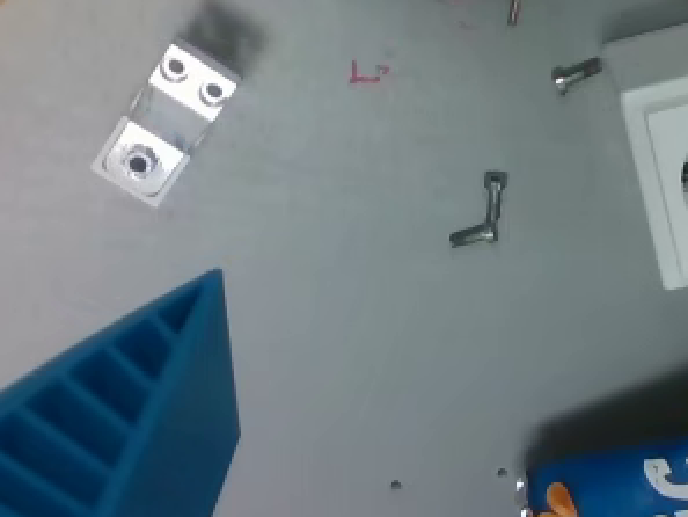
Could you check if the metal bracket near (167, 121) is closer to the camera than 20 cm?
No
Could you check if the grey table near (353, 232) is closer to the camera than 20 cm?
No
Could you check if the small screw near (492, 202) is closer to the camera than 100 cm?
Yes
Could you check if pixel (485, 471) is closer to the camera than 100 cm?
Yes
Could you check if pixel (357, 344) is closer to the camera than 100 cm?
Yes
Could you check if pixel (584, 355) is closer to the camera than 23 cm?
No
